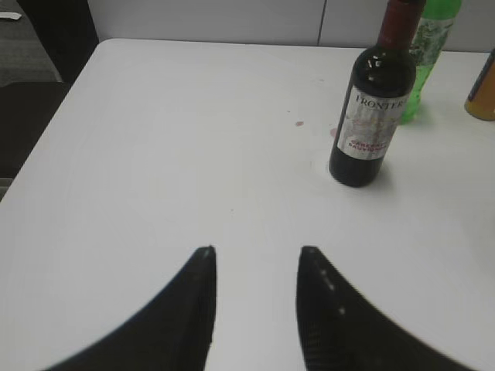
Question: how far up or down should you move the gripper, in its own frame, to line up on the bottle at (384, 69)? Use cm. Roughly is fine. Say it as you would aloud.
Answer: Up four centimetres.

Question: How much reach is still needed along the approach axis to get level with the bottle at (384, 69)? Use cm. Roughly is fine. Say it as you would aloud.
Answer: Twenty-six centimetres.

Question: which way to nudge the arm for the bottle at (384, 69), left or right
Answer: Right.

